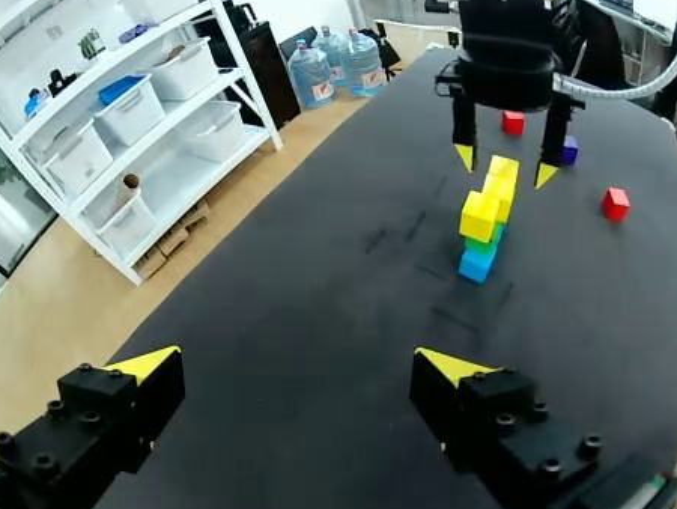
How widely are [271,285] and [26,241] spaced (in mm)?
3005

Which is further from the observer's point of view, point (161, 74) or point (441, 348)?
point (161, 74)

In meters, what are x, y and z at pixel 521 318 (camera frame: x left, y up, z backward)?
(-0.187, -0.066, -0.279)

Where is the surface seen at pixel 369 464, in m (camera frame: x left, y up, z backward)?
(-0.033, -0.183, -0.232)

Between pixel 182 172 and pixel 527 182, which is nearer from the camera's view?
pixel 527 182

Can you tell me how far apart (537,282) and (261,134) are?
1614mm

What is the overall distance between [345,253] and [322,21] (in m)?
2.356

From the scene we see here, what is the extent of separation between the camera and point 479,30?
163mm

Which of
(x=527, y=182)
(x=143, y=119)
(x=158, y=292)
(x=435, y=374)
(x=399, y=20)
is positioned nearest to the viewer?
(x=435, y=374)

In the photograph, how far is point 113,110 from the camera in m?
0.930

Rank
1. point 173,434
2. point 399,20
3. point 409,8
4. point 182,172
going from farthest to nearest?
point 399,20, point 409,8, point 182,172, point 173,434

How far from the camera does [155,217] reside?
1363 mm

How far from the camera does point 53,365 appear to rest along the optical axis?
112.1cm

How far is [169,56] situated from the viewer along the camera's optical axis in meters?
1.151

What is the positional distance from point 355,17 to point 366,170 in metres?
2.478

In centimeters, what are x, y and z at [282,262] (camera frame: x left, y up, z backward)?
(6.7, -1.0, -37.5)

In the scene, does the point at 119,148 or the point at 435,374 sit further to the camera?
the point at 119,148

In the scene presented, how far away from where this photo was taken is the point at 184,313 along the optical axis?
1.166ft

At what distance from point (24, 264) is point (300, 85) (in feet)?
8.915

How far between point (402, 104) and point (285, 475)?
1.924 feet

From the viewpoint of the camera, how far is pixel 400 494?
0.210 meters

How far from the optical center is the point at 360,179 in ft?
1.424

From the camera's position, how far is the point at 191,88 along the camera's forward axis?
3.891ft
